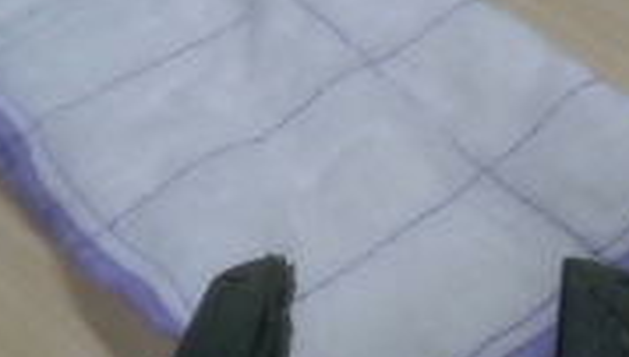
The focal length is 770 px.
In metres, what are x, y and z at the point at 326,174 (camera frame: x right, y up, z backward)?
(0.003, 0.000, -0.199)

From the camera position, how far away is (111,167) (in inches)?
8.12

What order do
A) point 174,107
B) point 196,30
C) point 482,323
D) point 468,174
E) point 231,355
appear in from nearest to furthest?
point 231,355 → point 482,323 → point 468,174 → point 174,107 → point 196,30

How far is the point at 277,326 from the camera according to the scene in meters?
0.088

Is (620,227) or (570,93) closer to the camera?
(620,227)

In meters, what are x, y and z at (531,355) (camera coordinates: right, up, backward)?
(0.047, -0.038, -0.162)

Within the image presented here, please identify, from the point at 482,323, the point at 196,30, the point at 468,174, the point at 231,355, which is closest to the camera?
the point at 231,355

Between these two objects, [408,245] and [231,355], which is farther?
[408,245]

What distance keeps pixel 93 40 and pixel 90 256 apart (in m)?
0.079

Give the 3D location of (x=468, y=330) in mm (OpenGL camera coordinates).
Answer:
(34, -34, -167)

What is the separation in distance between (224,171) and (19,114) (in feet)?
0.209

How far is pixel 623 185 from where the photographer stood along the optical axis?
18.8 centimetres

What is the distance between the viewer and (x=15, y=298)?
0.606 ft

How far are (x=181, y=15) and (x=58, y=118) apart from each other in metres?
0.051

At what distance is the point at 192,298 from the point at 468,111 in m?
0.089

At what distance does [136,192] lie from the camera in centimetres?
20.0

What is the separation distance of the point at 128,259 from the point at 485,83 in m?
0.107

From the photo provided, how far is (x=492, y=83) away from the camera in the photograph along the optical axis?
21.5 centimetres

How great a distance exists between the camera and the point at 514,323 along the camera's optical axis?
16.7 centimetres

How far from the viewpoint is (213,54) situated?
0.757 ft

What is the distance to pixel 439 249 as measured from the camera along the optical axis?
18.2 cm

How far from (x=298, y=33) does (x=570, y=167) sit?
3.52 inches

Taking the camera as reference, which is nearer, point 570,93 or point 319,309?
point 319,309
